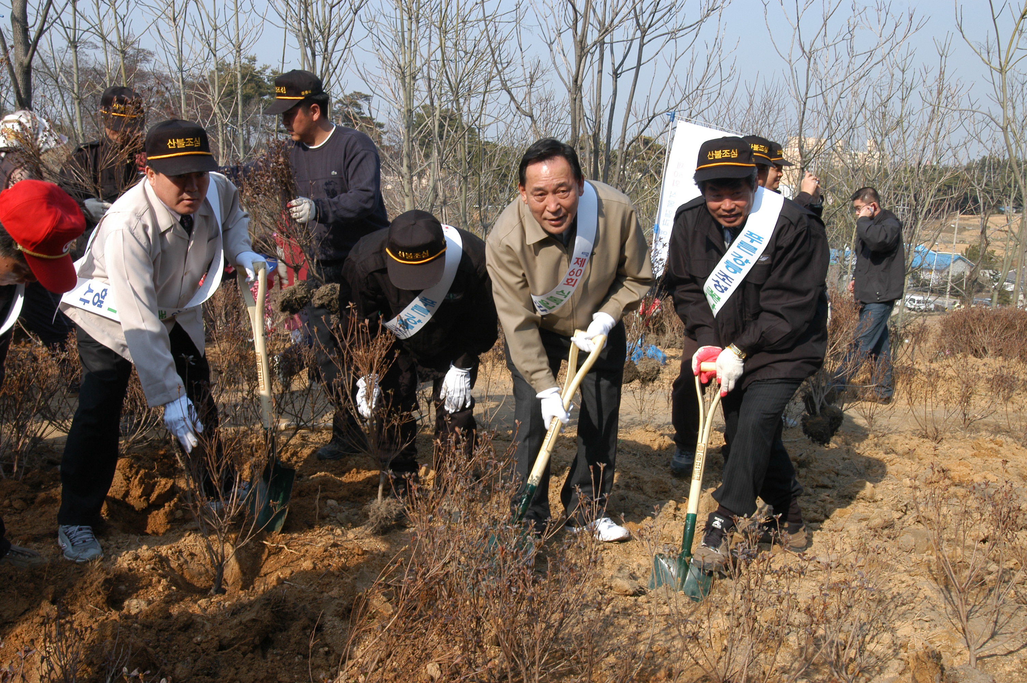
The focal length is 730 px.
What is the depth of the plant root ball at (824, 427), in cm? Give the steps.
Edges: (801, 420), (842, 420)
Physical size ≈ 30.6 cm
Size in the image = 842 - 801 = 41 px
Depth = focal length * physical size / size in the image = 730 * 30.6 / 41 = 544.8 cm
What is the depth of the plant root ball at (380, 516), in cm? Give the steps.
Edges: (362, 511), (403, 511)
Physical size ≈ 20.4 cm
Size in the image = 403 - 362 = 41 px
Depth = focal length * physical size / size in the image = 730 * 20.4 / 41 = 363.2 cm
